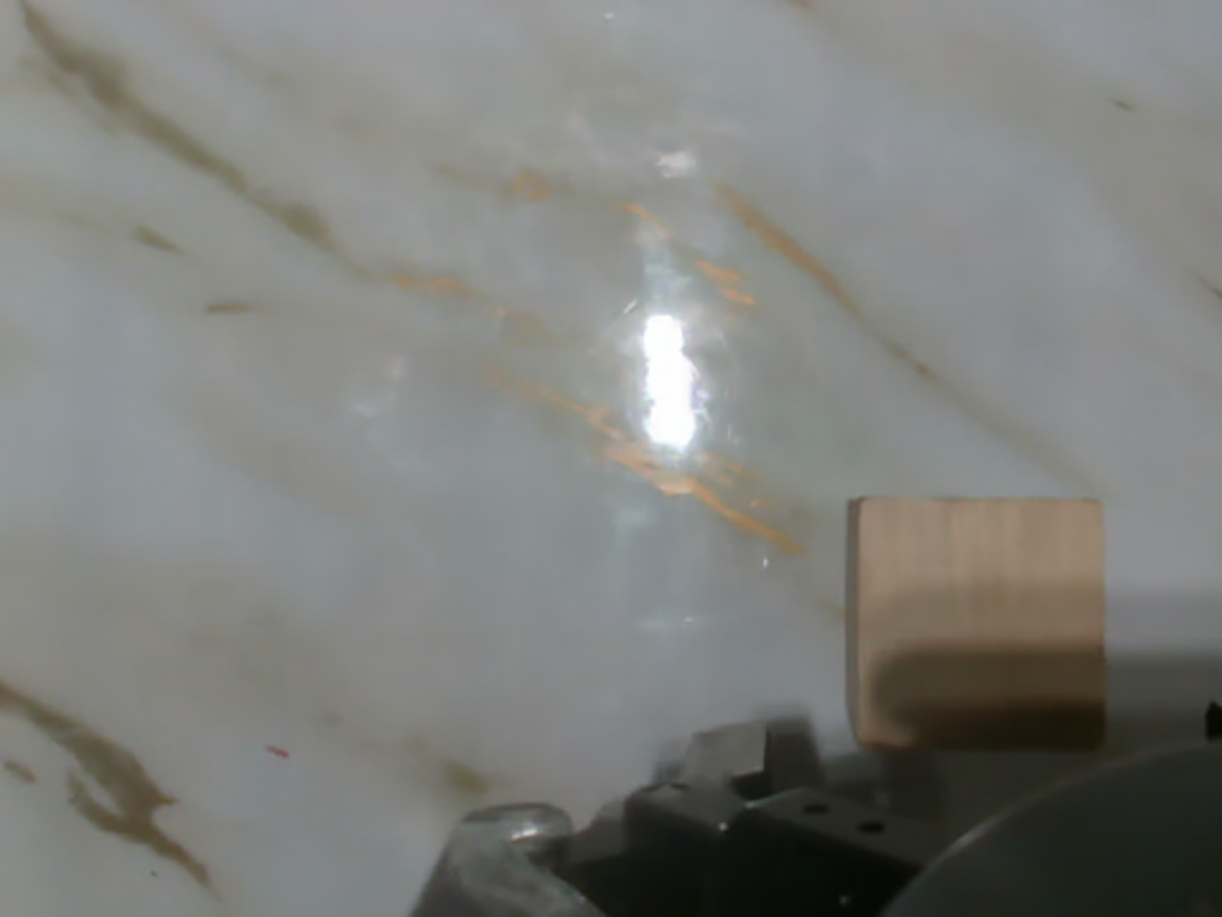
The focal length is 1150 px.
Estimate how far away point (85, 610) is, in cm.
27.3
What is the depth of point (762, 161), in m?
0.28
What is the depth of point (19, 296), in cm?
27.7
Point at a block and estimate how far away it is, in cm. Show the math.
Pixel: (976, 571)
Edges: (848, 622), (1103, 625)
Size in pixels = √((1103 − 848)² + (625 − 622)²) = 255 px
Physical size ≈ 5.0 cm
Distance from the camera = focal length × physical size / size in pixels = 1150 × 5.0 / 255 = 22.5 cm
